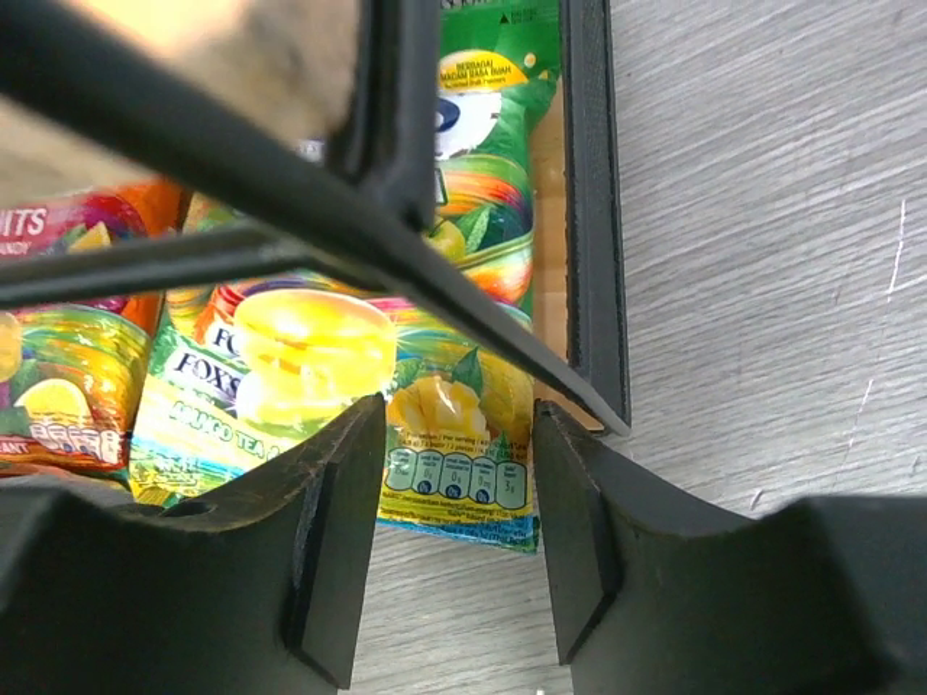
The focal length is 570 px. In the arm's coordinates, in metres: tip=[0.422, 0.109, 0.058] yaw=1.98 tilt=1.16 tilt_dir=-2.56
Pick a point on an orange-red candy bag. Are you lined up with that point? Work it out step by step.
Orange-red candy bag: at (73, 358)
Where the gripper would land, going straight down: (465, 418)
Error right in the picture ≈ -0.138 m
Error up in the picture ≈ 0.024 m
Picture right, in the arm's axes = (cos(yaw), sin(yaw)) = (cos(1.98), sin(1.98)) = (-0.398, 0.917)
Picture up, in the arm's axes = (-sin(yaw), cos(yaw)) = (-0.917, -0.398)
Move = error right × picture right + error up × picture up = -0.138 × (-0.398, 0.917) + 0.024 × (-0.917, -0.398) = (0.033, -0.136) m
Target = tip + move = (0.422, 0.109) + (0.033, -0.136) = (0.455, -0.027) m
Distance to move = √(0.033² + (-0.136)²) = 0.140 m
Lined up (within 0.02 m)? 0.140 ≥ 0.02, so no
